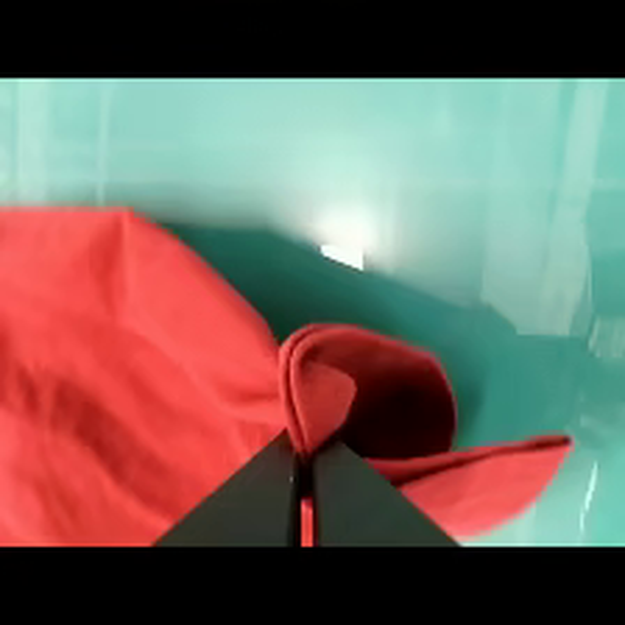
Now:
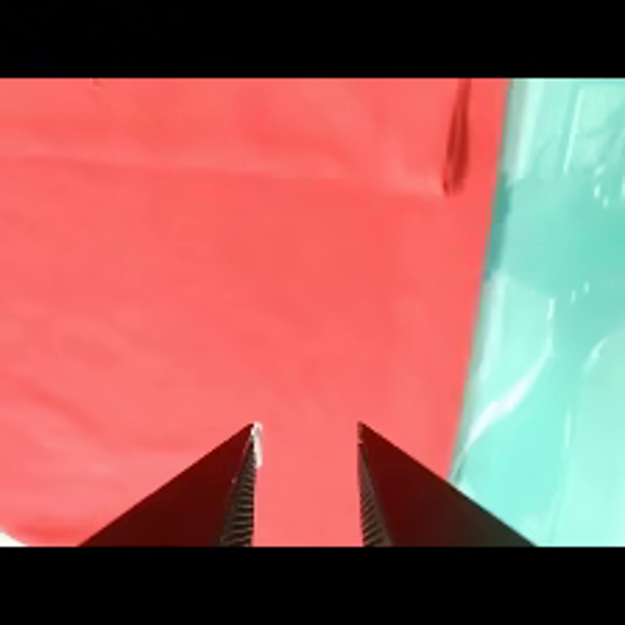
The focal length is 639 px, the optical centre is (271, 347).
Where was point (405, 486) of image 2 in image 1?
on the gripper
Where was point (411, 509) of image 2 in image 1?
on the gripper
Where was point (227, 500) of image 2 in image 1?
on the gripper
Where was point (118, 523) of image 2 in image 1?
on the gripper
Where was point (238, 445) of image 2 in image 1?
on the gripper
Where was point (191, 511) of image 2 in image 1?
on the gripper
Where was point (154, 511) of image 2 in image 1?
on the gripper
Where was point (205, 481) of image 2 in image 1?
on the gripper
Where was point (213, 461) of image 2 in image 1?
on the gripper
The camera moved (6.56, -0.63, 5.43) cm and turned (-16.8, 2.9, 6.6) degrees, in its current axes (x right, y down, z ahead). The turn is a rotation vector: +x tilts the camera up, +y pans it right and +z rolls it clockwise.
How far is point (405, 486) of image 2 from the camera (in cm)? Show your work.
Match in image 1: it moves with the camera, so can't triangulate
Estimated depth ≈ 12.5 cm
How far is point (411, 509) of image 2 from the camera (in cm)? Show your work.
Match in image 1: it moves with the camera, so can't triangulate
Estimated depth ≈ 11.6 cm
